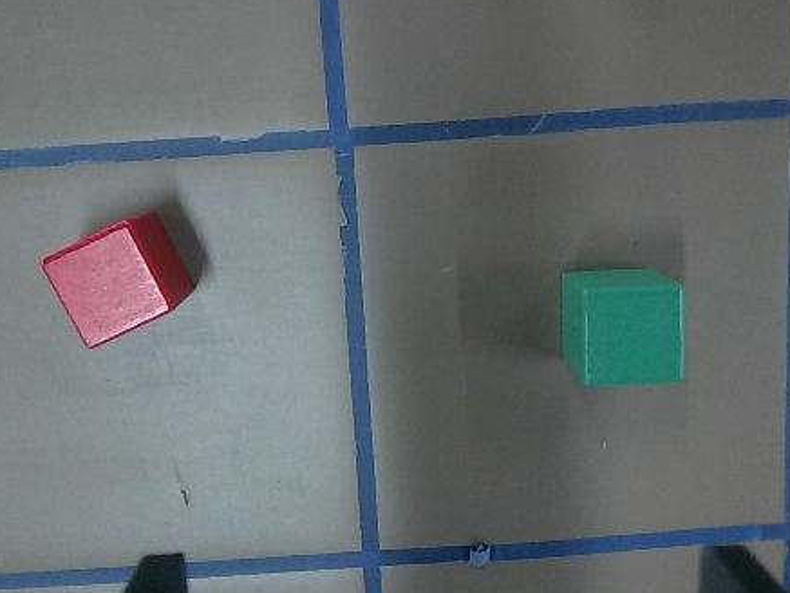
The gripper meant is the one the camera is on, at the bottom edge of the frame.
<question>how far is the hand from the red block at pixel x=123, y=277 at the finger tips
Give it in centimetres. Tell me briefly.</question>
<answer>About 28.1 cm.</answer>
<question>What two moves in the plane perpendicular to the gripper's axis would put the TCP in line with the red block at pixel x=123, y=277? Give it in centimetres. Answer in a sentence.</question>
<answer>It's 13.3 cm to the left and 2.5 cm up.</answer>
